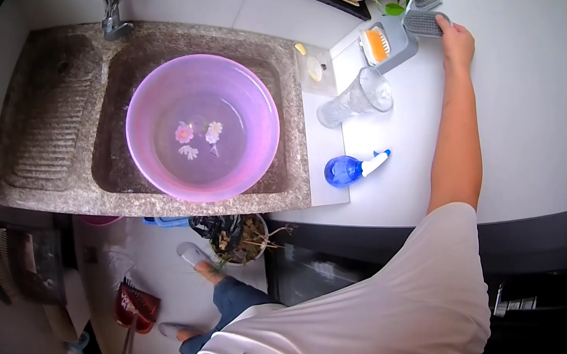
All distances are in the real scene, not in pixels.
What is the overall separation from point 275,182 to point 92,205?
57.0 cm

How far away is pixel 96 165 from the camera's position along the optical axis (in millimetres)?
461

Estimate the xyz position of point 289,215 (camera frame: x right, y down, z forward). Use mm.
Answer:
(27, 180, 1105)

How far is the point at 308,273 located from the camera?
4.416 ft

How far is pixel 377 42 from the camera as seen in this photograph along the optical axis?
1.770 ft

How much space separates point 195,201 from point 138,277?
91.3 centimetres

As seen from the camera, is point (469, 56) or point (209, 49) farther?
point (209, 49)

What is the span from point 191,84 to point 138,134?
0.245 m

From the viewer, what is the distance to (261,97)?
61.6 cm

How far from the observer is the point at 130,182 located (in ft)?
1.945

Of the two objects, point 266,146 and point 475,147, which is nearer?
point 475,147

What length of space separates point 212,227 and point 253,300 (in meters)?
0.298

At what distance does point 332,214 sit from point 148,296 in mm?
1090

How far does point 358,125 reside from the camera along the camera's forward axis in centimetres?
67.6

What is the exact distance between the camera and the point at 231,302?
647 mm

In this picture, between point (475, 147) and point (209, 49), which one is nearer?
point (475, 147)

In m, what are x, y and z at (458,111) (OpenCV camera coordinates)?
(0.287, -0.100, 0.297)

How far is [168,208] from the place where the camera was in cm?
50.0

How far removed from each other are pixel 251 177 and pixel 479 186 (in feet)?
1.657

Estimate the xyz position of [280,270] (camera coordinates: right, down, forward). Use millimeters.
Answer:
(-18, 560, 1335)

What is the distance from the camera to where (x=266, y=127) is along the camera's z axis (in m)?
0.629
